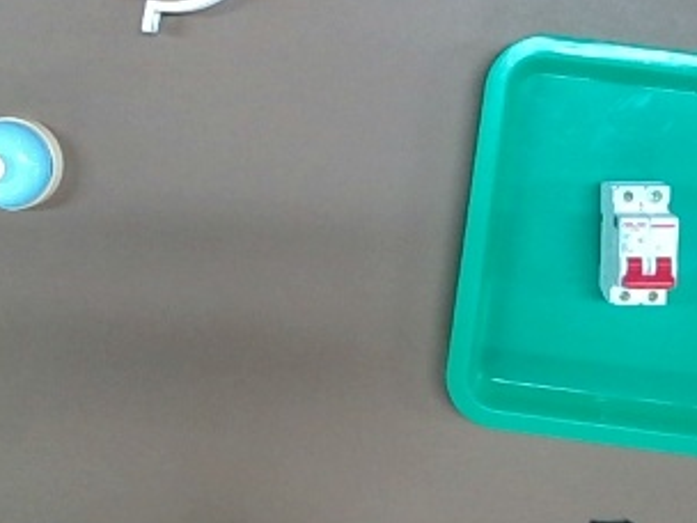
Input: Camera distance of the green tray at pixel column 562, row 352?
Output: 61.5 centimetres
Input: Camera distance of the spot at column 273, row 150?
Output: 60.9 centimetres
Input: How far does the camera sit from the spot at column 102, row 230?
Output: 63.2 centimetres
